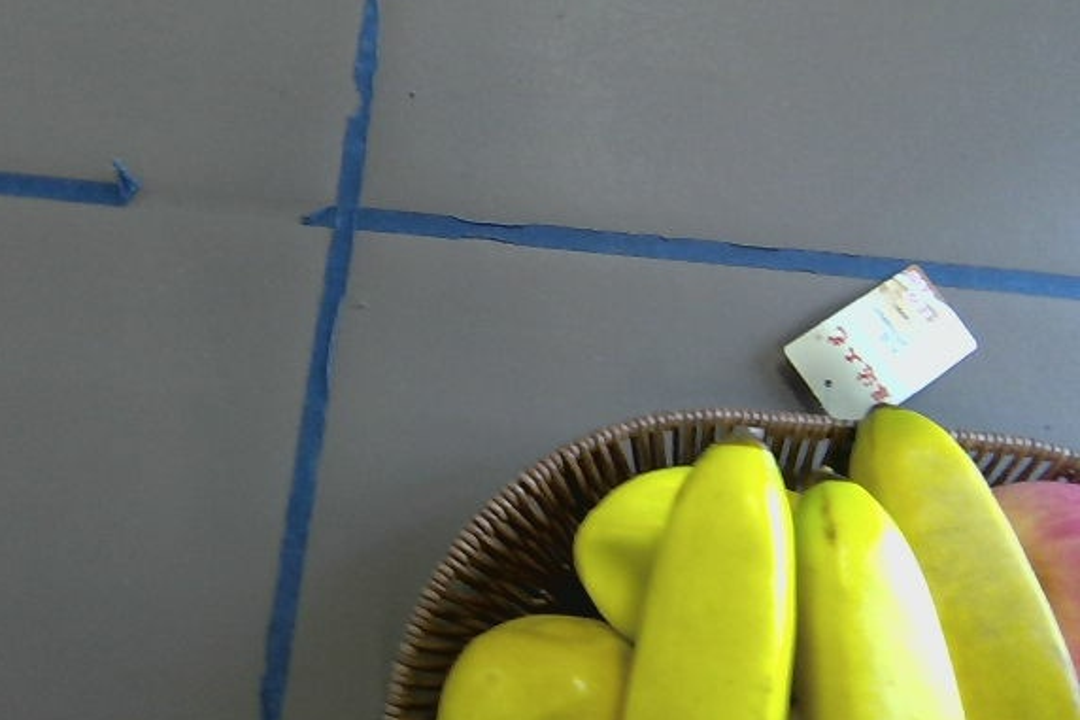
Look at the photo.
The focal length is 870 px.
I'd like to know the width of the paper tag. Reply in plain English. Something like 4.2 cm.
